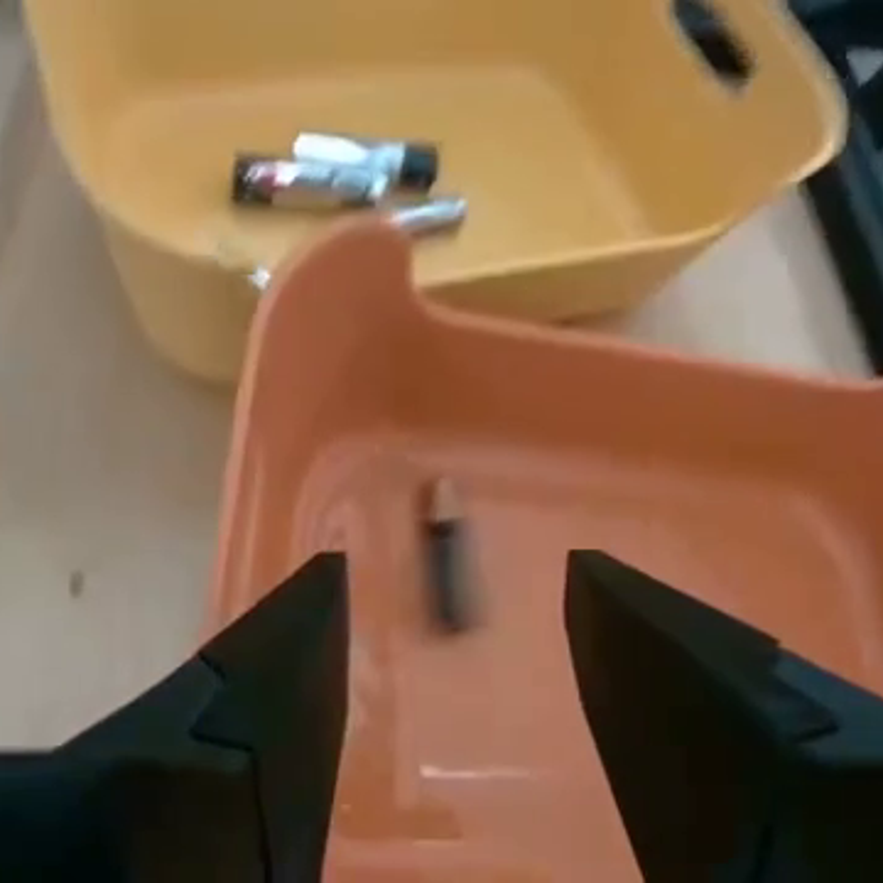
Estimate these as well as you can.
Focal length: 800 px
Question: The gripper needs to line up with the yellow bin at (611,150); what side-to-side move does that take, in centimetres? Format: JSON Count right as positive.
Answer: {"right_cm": 7.1}

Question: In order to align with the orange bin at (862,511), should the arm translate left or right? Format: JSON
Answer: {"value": "right"}

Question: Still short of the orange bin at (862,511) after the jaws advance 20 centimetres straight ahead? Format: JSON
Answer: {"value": false}

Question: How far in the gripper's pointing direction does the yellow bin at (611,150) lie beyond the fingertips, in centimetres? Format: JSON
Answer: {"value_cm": 20.8}

